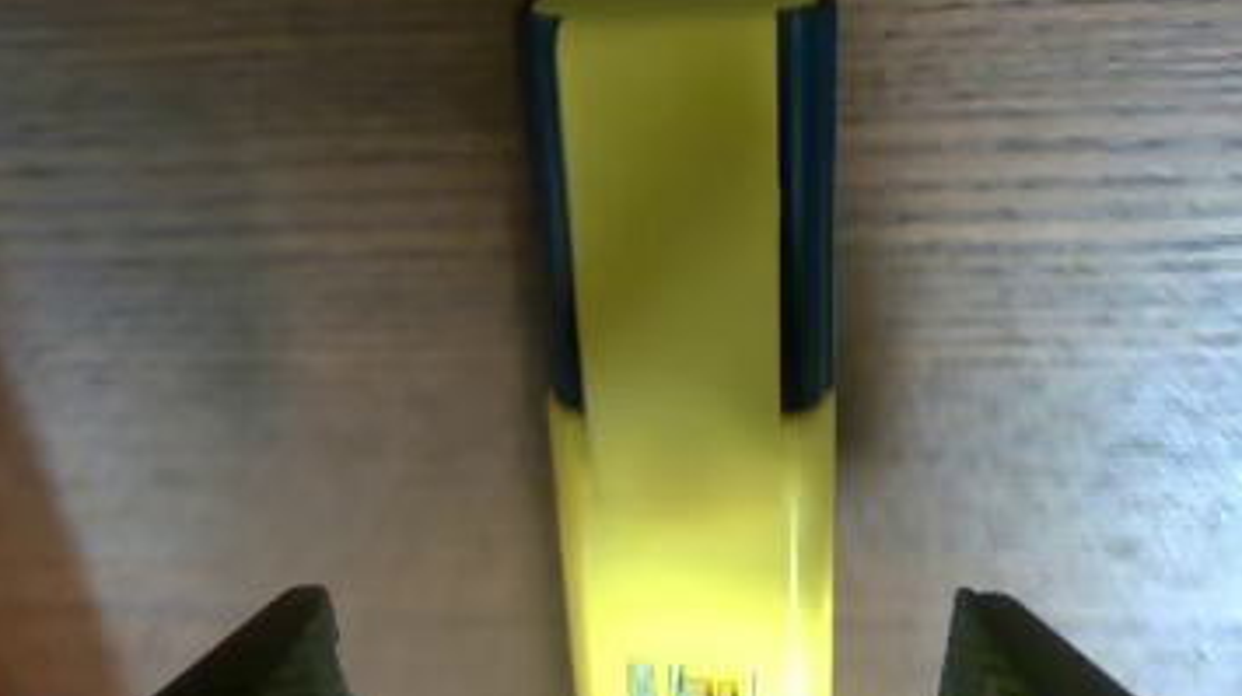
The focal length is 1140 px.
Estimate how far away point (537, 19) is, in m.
0.084
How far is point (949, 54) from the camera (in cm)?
9.3
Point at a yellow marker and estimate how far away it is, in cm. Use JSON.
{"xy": [680, 71], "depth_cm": 8.1}
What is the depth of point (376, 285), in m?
0.107
